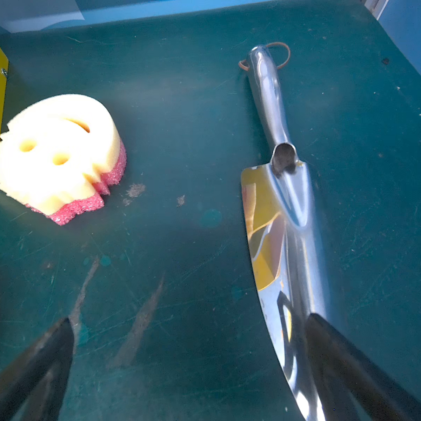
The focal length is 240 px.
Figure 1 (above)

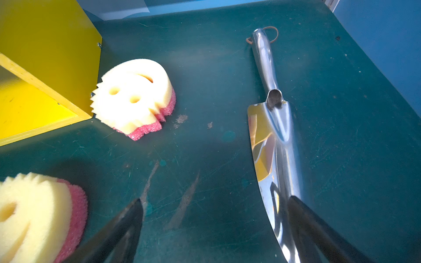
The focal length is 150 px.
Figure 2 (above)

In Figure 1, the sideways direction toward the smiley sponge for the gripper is left.
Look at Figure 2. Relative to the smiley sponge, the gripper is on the right.
